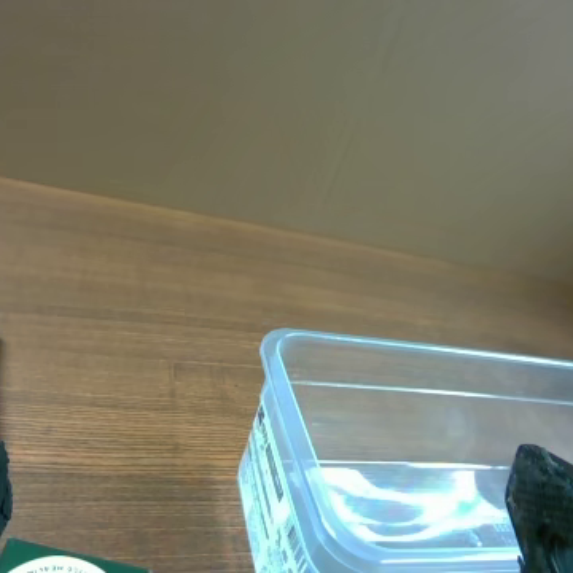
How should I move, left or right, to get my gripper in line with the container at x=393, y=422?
right
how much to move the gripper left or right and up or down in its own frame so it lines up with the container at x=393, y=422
87 mm to the right and 157 mm down
